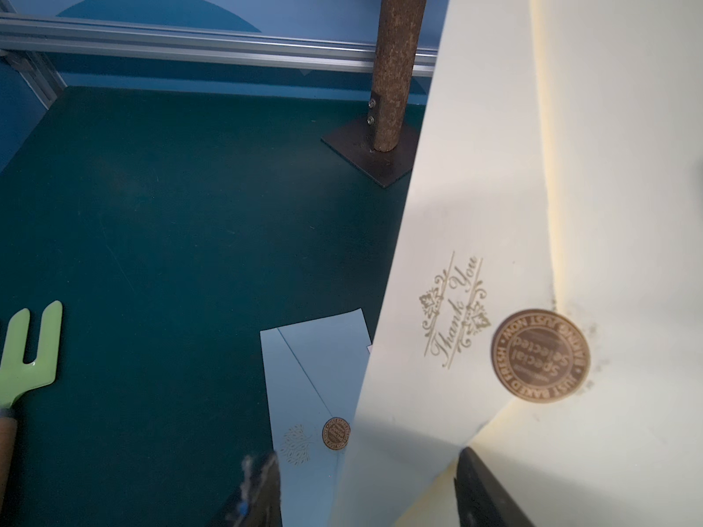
What's the spatial distance between the point at <202, 144> and the point at <184, 436>? (Unit: cm) The Euclidean distance from the point at <202, 144> to the point at <184, 436> measures 37.1 centimeters.
In this picture, how far from the camera is the point at <202, 144>? (Unit: cm) From the viewpoint of this photo, the point at <202, 144> is 45.9 centimeters away.
What's the z-distance of the point at <174, 261> from the camera? (Unit: cm) Measured from the camera, the point at <174, 261> is 34.8 centimeters away.
